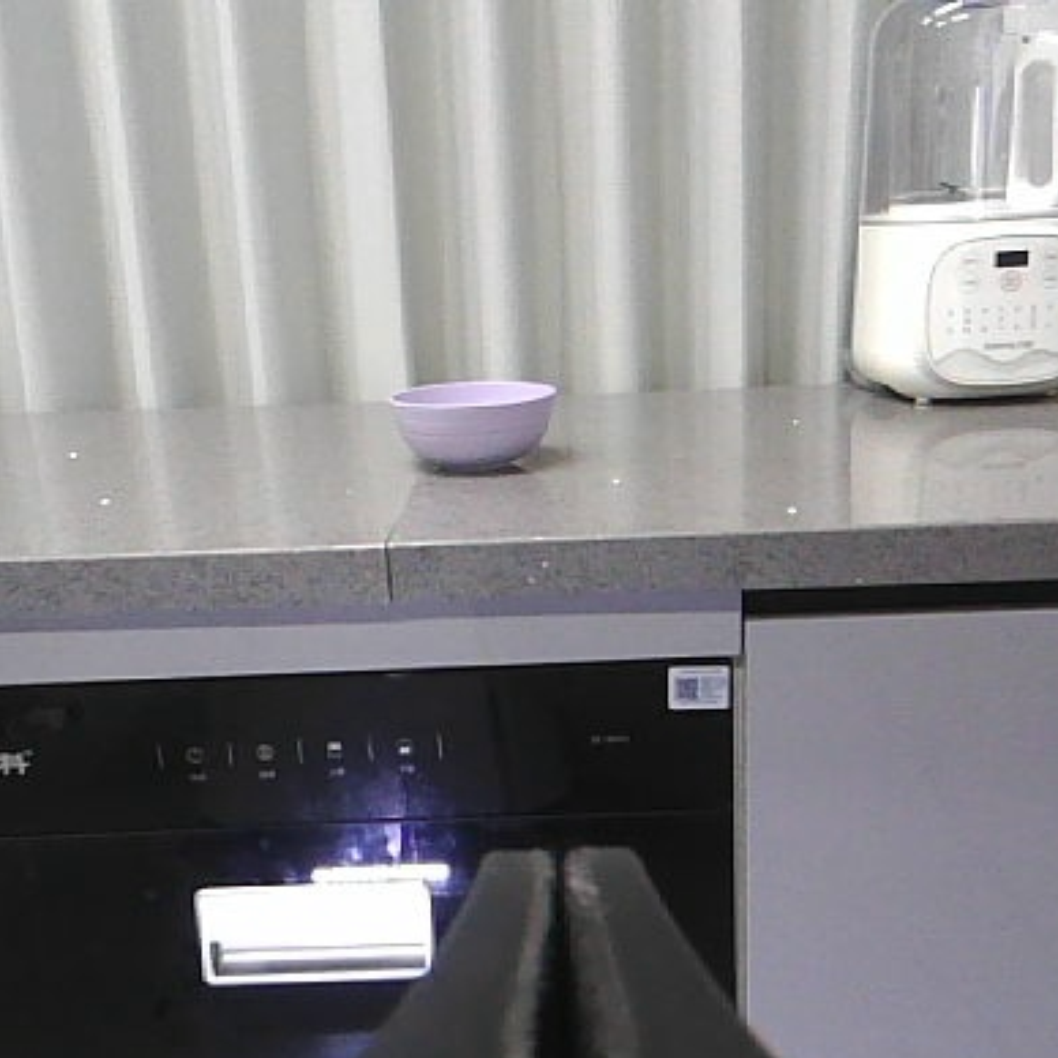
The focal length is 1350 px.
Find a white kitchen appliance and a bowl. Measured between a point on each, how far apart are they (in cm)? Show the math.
White kitchen appliance: pixel (974, 246), depth: about 119.9 cm
Bowl: pixel (459, 424), depth: about 101.8 cm
Gap in the image plane: about 47.6 cm
Depth gap = 119.9 - 101.8 = 18.1 cm
Straight-line distance = sqrt(gap in the image plane^2 + depth gap^2) = sqrt(47.6^2 + 18.1^2) = 50.9 cm
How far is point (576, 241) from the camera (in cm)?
144.0
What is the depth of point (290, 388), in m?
1.481
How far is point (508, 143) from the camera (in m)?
1.390
